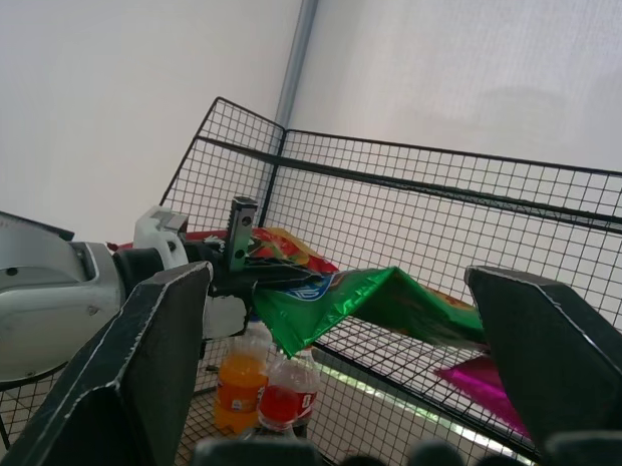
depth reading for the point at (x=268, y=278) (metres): 0.262
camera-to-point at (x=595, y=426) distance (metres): 0.065
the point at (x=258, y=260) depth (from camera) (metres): 0.274
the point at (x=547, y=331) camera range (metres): 0.074
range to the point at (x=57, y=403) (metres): 0.057
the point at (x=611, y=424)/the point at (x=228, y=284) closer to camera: point at (x=611, y=424)
